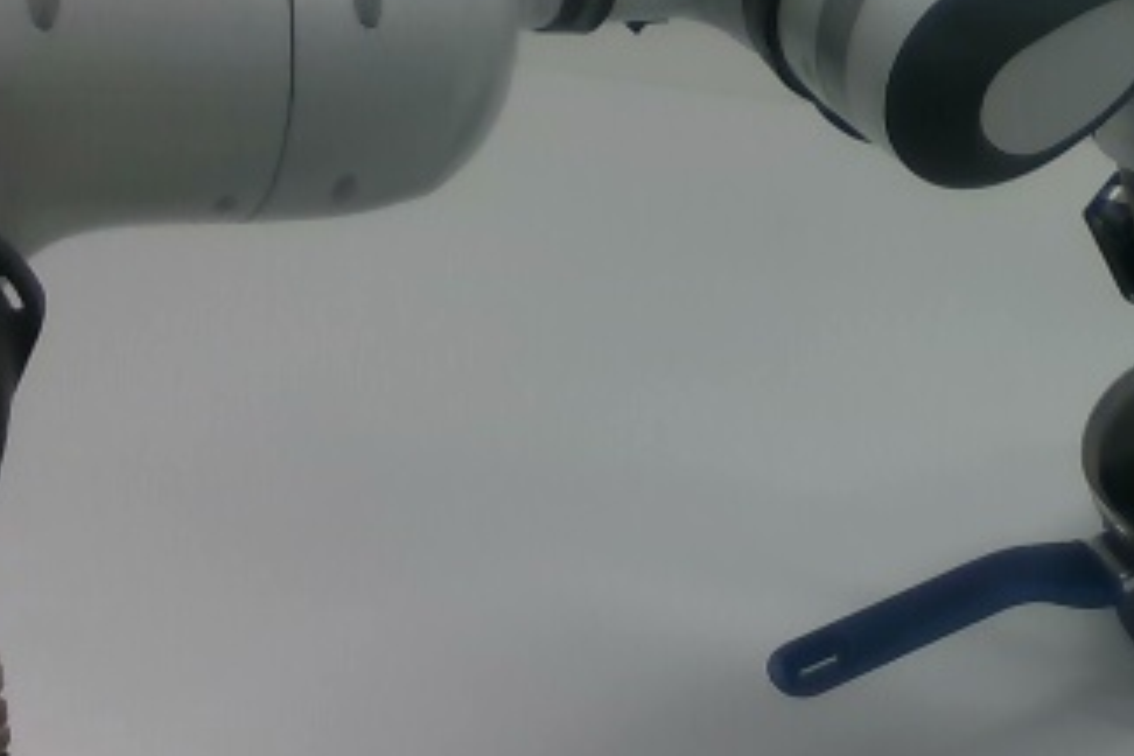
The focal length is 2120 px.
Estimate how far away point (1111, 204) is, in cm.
92.4
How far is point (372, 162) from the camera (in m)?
0.589
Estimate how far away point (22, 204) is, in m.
0.545
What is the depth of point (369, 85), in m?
0.574
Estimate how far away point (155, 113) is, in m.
0.549
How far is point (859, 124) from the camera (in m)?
0.738
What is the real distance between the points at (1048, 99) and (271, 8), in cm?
27.0
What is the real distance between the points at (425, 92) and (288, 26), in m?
0.043
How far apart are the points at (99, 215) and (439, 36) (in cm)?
10.1
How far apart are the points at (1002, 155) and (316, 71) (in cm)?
25.0
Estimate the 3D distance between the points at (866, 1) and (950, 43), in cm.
3.6
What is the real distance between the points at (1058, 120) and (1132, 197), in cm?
13.8
